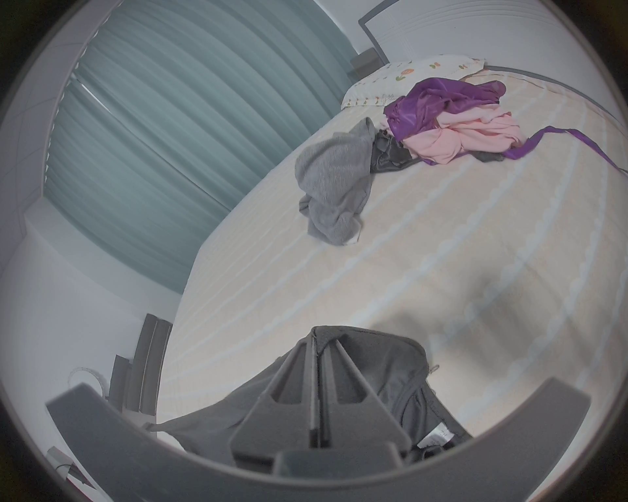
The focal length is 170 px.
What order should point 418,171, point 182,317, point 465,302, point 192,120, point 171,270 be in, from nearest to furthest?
point 465,302 → point 418,171 → point 182,317 → point 192,120 → point 171,270

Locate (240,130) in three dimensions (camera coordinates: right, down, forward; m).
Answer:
(-0.556, -0.919, 1.058)

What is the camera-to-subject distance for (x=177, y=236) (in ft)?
4.799

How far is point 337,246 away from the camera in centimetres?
29.3

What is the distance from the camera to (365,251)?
0.822 ft

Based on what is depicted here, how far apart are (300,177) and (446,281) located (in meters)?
0.299

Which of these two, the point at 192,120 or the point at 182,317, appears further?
the point at 192,120

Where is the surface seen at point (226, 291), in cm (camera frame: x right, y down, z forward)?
(-27.0, 12.3, 48.6)

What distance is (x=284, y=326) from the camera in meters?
0.272

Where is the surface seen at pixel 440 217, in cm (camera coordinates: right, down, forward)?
(17.4, -4.6, 19.7)

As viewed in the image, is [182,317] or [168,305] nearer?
[182,317]

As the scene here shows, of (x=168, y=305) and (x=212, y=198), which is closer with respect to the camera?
(x=212, y=198)

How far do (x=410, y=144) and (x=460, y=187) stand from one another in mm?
127

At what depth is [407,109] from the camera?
226 millimetres

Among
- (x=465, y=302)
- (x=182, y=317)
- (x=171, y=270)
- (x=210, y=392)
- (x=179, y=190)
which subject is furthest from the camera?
(x=171, y=270)

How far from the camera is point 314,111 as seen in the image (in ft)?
3.546

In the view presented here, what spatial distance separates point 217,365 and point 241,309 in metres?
0.154

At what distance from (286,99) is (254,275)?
1311 mm

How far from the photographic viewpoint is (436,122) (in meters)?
0.205

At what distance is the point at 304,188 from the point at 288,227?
151 millimetres

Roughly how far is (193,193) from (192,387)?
1.475m

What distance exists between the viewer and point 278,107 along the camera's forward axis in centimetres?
101.3

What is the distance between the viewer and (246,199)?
1047mm
